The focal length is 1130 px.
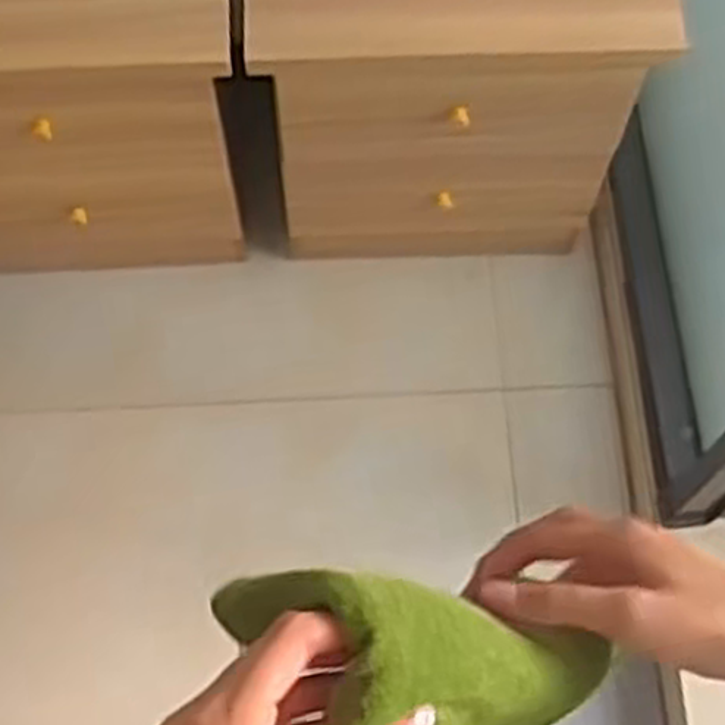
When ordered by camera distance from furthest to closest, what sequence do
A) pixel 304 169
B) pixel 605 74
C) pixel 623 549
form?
pixel 304 169 > pixel 605 74 > pixel 623 549

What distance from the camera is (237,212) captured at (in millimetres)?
1487

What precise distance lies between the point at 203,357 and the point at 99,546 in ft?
1.027

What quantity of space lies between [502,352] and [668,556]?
1.227 meters

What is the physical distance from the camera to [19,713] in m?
1.543

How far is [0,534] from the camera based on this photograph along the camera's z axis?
5.071 ft

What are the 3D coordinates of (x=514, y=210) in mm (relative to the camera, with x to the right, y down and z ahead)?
(201, -201, 1516)

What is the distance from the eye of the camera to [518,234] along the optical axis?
61.66 inches

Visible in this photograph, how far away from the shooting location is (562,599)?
0.431 meters

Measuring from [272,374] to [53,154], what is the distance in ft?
1.544

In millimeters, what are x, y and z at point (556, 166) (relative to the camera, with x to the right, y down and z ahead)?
(244, -246, 1442)

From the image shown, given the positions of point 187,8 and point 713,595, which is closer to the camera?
point 713,595

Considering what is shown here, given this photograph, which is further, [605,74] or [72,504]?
[72,504]

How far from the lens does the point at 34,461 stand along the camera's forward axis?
1553 mm

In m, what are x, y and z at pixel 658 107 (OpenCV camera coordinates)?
(0.407, -0.350, 1.588)

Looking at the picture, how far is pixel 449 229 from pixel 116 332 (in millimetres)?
509

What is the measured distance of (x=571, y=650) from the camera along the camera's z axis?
1.492 ft

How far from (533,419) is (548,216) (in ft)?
1.009

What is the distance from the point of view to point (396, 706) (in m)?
0.364

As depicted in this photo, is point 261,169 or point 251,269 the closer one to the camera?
point 261,169

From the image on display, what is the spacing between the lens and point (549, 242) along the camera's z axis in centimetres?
158.9

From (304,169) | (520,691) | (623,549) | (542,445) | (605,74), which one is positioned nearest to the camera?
(520,691)

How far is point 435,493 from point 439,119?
508 mm
